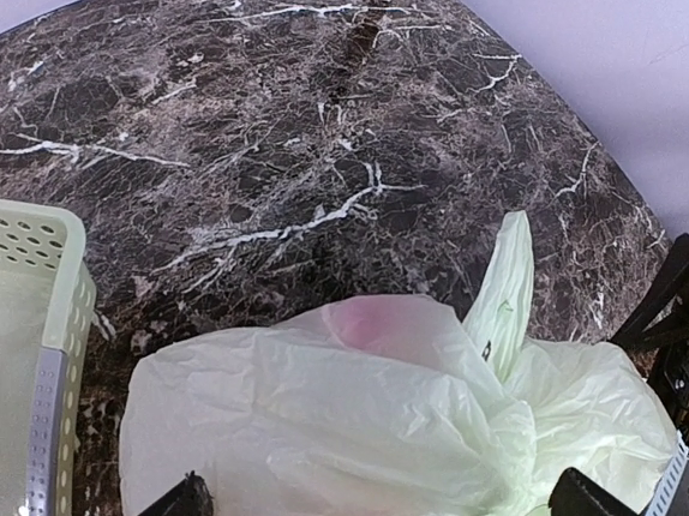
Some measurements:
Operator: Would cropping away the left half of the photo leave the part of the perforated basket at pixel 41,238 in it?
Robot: no
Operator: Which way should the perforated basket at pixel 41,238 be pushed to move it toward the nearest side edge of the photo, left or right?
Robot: left
